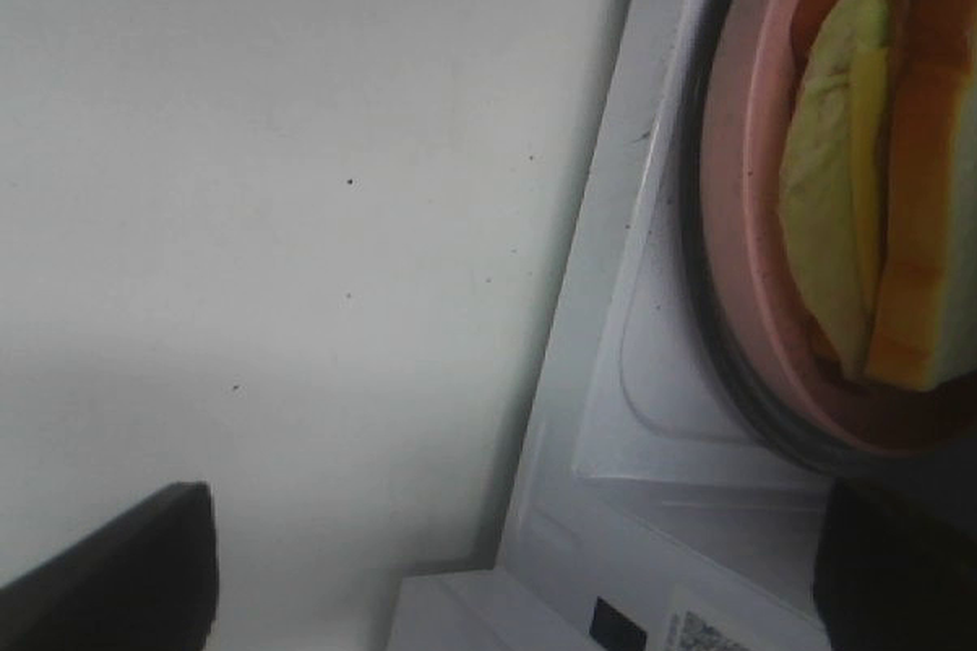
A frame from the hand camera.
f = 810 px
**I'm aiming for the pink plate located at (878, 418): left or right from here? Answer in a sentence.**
That's right.

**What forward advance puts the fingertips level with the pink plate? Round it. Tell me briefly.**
Roughly 6 in ahead of the tips.

